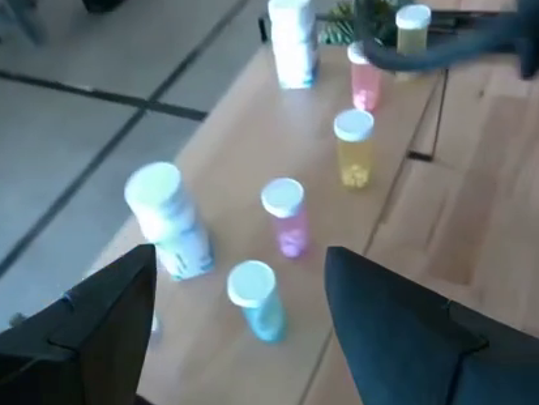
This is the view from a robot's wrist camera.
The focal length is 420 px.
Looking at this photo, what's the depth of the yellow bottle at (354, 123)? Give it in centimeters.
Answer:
29.4 cm
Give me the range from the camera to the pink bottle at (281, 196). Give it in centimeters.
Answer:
27.1 cm
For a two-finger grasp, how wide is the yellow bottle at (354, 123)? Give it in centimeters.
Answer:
2.3 cm
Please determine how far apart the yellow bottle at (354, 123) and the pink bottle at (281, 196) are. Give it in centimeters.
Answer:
7.8 cm
